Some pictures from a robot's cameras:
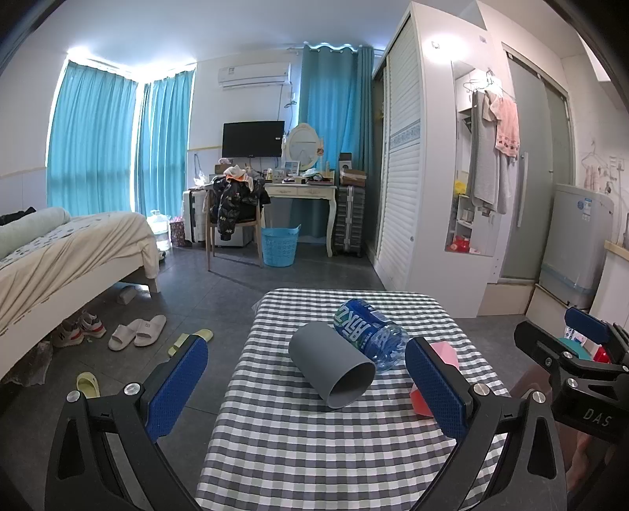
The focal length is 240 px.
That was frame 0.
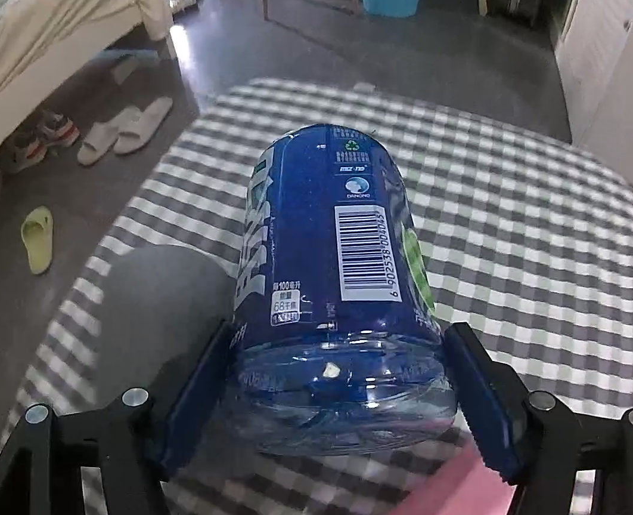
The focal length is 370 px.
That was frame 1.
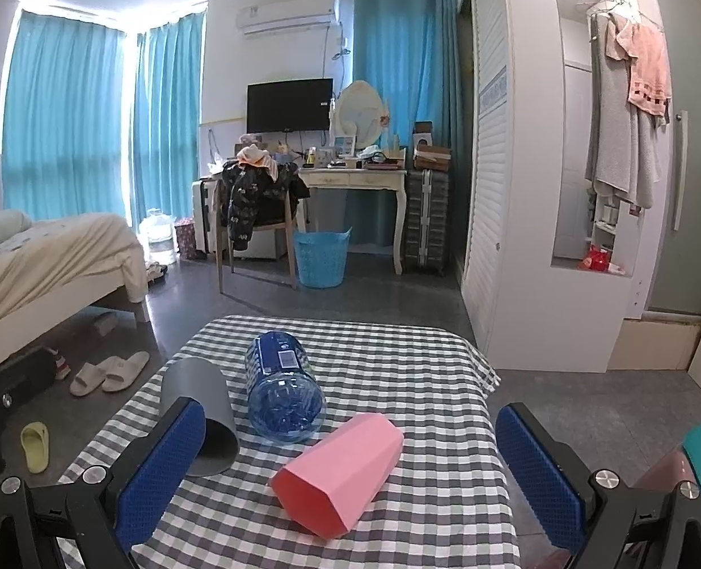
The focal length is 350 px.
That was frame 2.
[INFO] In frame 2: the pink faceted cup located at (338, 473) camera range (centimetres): 20
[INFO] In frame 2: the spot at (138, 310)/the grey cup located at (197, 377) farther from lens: spot at (138, 310)
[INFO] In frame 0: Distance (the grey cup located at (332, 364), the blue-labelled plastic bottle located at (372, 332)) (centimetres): 9
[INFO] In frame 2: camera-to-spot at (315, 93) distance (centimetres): 245
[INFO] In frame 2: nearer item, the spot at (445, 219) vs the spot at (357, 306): spot at (357, 306)
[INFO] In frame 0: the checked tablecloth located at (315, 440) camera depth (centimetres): 21
